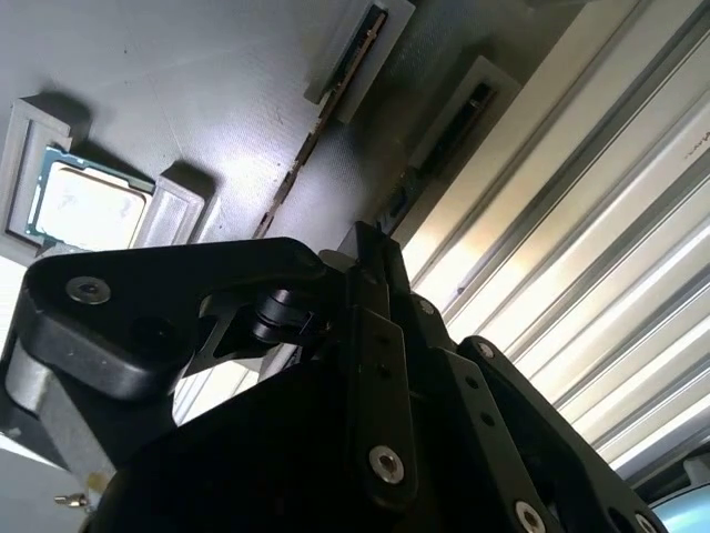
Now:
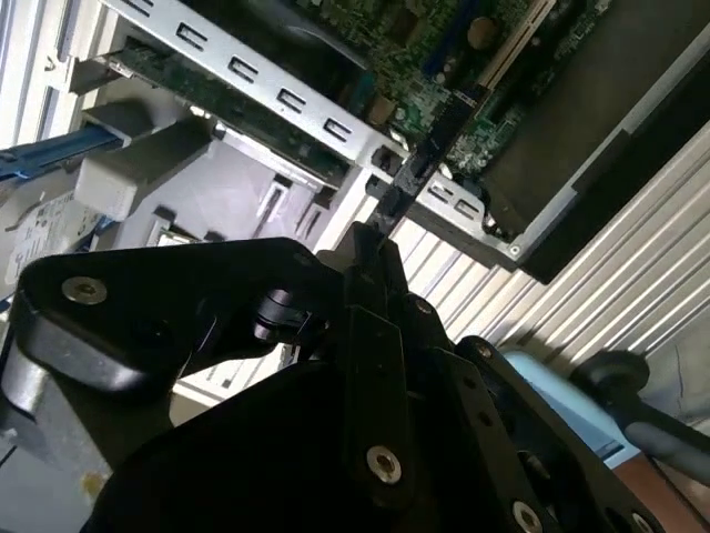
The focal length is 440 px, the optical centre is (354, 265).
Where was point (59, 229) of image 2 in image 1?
out of view
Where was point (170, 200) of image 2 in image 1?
[74, 69]
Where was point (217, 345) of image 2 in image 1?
on the gripper
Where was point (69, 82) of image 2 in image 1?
out of view
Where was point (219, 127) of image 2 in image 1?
out of view
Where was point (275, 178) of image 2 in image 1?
out of view
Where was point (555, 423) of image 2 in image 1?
on the gripper
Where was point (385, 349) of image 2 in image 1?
on the gripper
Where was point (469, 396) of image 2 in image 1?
on the gripper
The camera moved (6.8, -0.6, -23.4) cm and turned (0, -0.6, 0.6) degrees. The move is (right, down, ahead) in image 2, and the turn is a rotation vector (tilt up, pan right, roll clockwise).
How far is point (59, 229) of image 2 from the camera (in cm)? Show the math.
Match in image 1: out of view, so can't triangulate
Estimated depth ≈ 30.6 cm
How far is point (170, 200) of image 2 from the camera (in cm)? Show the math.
Match in image 1: (74, 69)
Lens distortion: small
Without the rotation = (74, 69) rotated by (0, 0.6, -0.6) degrees = (78, 73)
Disparity in y = 73 - 200 = -127 px
Pixels from centre = 73 - 265 = -192 px
Depth = (focal length × move down - pixels from centre × move ahead) / disparity = (440 × (-0.6) - (-192) × (-23.4)) / (-127) = (-264 - 4492.8) / (-127) = -4756.8 / (-127) = 37.5 cm
